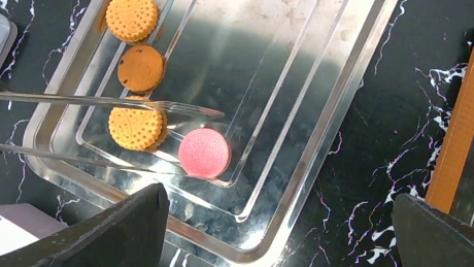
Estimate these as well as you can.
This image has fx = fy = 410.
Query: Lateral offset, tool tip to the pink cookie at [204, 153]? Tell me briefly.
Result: 6.4 cm left or so.
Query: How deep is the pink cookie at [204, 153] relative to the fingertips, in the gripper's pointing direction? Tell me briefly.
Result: 14.6 cm.
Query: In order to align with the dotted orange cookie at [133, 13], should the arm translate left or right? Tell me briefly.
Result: Hmm, left.
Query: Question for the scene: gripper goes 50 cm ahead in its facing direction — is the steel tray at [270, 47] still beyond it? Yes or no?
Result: No.
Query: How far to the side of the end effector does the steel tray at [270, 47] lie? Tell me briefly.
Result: Looks like 0.6 cm left.
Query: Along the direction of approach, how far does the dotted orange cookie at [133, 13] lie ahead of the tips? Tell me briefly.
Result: Approximately 25.1 cm.
